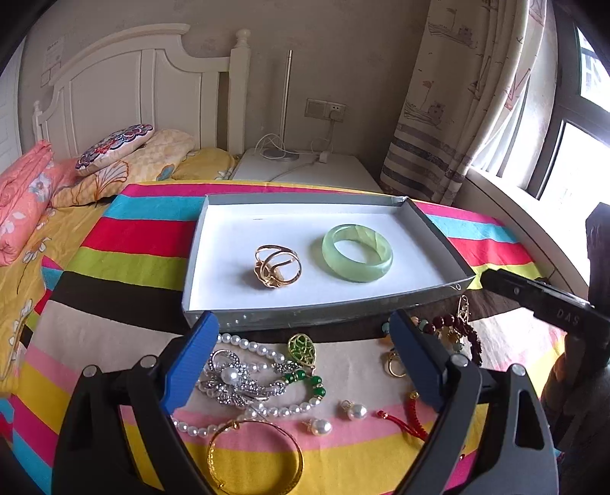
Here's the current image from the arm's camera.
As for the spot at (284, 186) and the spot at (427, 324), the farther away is the spot at (284, 186).
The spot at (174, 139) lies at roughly 77.8 centimeters from the camera.
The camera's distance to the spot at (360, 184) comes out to 78.4 centimeters.
